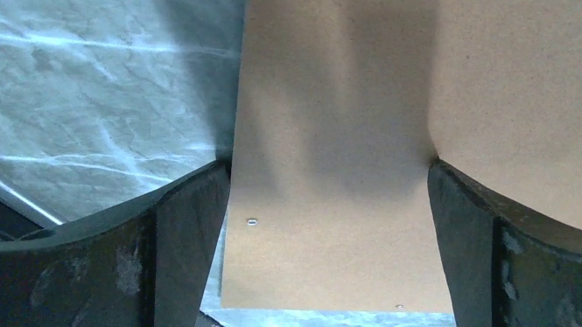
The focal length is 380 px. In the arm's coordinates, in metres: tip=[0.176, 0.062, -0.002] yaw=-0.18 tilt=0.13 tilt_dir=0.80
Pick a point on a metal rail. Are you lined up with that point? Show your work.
Metal rail: at (16, 191)
Where the gripper would land: (326, 163)
Gap right in the image: about -0.128 m
Gap up in the image: about -0.013 m
Image right, in the arm's axes = (cos(yaw), sin(yaw)) = (cos(-0.18), sin(-0.18)) = (0.984, -0.179)
Image up, in the arm's axes = (-sin(yaw), cos(yaw)) = (0.179, 0.984)
Move = gap right * image right + gap up * image up = -0.128 * (0.984, -0.179) + (-0.013) * (0.179, 0.984) = (-0.128, 0.010) m
Goal = tip + move = (0.176, 0.062) + (-0.128, 0.010) = (0.048, 0.072) m
Length of the move = sqrt((-0.128)^2 + 0.010^2) = 0.128 m
Lined up (within 0.02 m)? 0.128 >= 0.02, so no
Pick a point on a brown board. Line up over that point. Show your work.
Brown board: at (515, 38)
Where the gripper would land: (326, 163)
Gap right in the image: about 0.054 m
Gap up in the image: about 0.060 m
Image right, in the arm's axes = (cos(yaw), sin(yaw)) = (cos(-0.18), sin(-0.18)) = (0.984, -0.179)
Image up, in the arm's axes = (-sin(yaw), cos(yaw)) = (0.179, 0.984)
Move = gap right * image right + gap up * image up = 0.054 * (0.984, -0.179) + 0.060 * (0.179, 0.984) = (0.064, 0.049) m
Goal = tip + move = (0.176, 0.062) + (0.064, 0.049) = (0.240, 0.111) m
Length of the move = sqrt(0.064^2 + 0.049^2) = 0.081 m
Lined up already (within 0.02 m)? 0.081 >= 0.02, so no
